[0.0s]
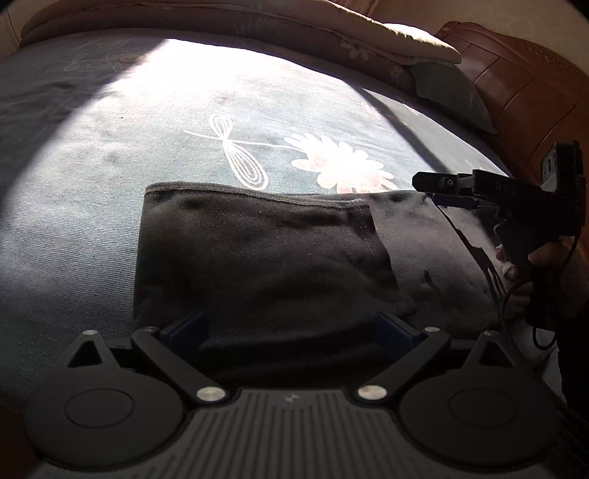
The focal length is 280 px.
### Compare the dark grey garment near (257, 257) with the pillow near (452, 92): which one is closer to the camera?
the dark grey garment

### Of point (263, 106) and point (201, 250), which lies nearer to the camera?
point (201, 250)

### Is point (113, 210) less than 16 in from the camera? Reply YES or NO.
YES

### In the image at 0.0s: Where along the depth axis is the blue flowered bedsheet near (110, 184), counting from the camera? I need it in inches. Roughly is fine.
8 in

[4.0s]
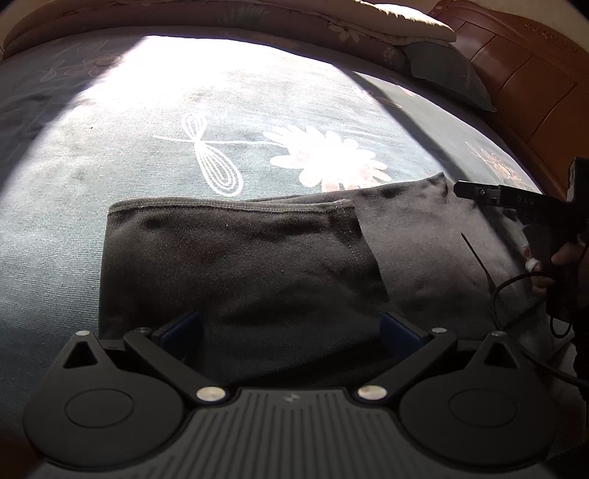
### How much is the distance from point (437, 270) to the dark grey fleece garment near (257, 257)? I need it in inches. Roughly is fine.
6 in

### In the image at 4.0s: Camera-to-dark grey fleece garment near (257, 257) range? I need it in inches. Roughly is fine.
7 in

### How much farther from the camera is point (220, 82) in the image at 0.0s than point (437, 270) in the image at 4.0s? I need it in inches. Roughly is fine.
6 in

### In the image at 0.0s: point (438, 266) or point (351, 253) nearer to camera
point (351, 253)

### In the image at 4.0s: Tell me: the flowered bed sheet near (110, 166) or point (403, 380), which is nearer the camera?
point (403, 380)

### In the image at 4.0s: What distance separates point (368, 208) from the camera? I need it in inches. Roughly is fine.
9 in

